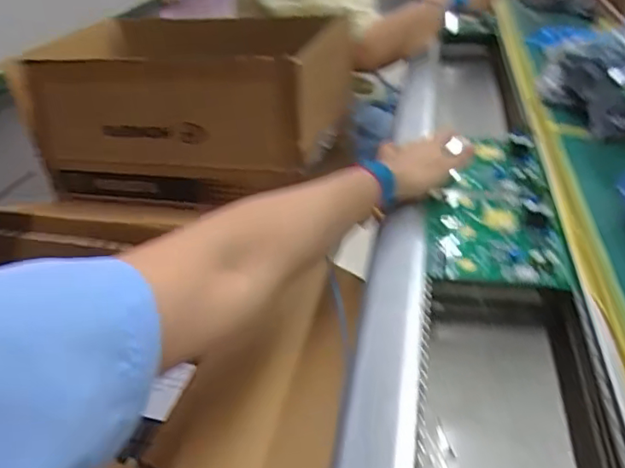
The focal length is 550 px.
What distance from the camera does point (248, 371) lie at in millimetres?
465

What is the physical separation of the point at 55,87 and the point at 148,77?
0.15 metres

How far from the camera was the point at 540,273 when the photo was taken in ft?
1.53

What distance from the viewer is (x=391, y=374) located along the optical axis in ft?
1.22

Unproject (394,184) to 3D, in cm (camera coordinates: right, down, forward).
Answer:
(7.8, -4.8, 52.5)

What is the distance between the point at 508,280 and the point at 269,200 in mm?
219

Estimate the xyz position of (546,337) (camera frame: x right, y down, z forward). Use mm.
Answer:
(226, 100, 534)

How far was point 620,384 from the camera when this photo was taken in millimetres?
361

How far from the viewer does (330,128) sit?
74.6 cm

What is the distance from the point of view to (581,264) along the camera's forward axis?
0.45 metres

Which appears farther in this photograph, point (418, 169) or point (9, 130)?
point (9, 130)

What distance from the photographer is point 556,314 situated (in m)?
0.54

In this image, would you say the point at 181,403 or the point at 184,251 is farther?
the point at 181,403

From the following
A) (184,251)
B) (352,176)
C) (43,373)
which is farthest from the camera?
(352,176)

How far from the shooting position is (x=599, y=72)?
0.68 meters

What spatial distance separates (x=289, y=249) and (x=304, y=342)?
0.12 m

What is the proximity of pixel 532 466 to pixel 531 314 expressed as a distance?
0.16 metres

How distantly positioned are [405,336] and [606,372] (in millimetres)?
138

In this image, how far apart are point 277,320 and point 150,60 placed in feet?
1.27

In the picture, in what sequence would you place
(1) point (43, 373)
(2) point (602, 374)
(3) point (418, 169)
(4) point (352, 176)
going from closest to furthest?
(1) point (43, 373)
(2) point (602, 374)
(4) point (352, 176)
(3) point (418, 169)

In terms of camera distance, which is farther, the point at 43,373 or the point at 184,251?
the point at 184,251

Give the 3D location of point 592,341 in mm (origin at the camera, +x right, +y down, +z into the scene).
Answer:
(204, 78, 403)

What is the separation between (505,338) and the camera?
545 mm
